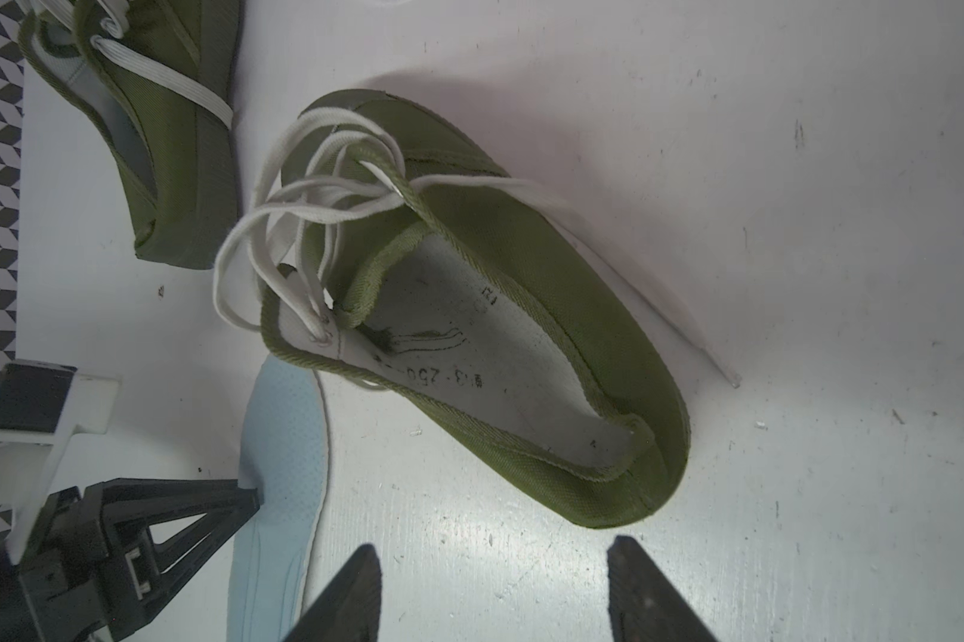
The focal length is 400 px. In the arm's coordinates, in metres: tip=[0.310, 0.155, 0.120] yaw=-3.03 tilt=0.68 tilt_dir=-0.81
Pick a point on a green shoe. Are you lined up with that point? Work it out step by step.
Green shoe: pixel (473, 318)
Spot straight below the gripper: (538, 486)
Offset right in the picture ≈ -0.043 m
Offset up in the picture ≈ 0.061 m
Picture right, in the arm's axes = (cos(yaw), sin(yaw)) = (cos(-3.03), sin(-3.03)) = (-0.994, -0.111)
Picture up, in the arm's axes = (-sin(yaw), cos(yaw)) = (0.111, -0.994)
Move = offset right * picture right + offset up * picture up = -0.043 * (-0.994, -0.111) + 0.061 * (0.111, -0.994) = (0.050, -0.056) m
Target = tip + move = (0.310, 0.155) + (0.050, -0.056) = (0.360, 0.099) m
Distance to move = sqrt(0.050^2 + (-0.056)^2) = 0.075 m
Lined up (within 0.02 m)? 0.075 >= 0.02, so no
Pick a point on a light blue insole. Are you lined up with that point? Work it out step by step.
Light blue insole: pixel (283, 432)
Spot straight below the gripper: (538, 486)
Offset right in the picture ≈ -0.186 m
Offset up in the picture ≈ -0.006 m, after correcting for the viewing angle (in raw pixels, the point is above the landing spot)
Picture right, in the arm's axes = (cos(yaw), sin(yaw)) = (cos(-3.03), sin(-3.03)) = (-0.994, -0.111)
Picture up, in the arm's axes = (-sin(yaw), cos(yaw)) = (0.111, -0.994)
Move = offset right * picture right + offset up * picture up = -0.186 * (-0.994, -0.111) + (-0.006) * (0.111, -0.994) = (0.184, 0.027) m
Target = tip + move = (0.310, 0.155) + (0.184, 0.027) = (0.494, 0.182) m
Distance to move = sqrt(0.184^2 + 0.027^2) = 0.186 m
Lined up (within 0.02 m)? 0.186 >= 0.02, so no
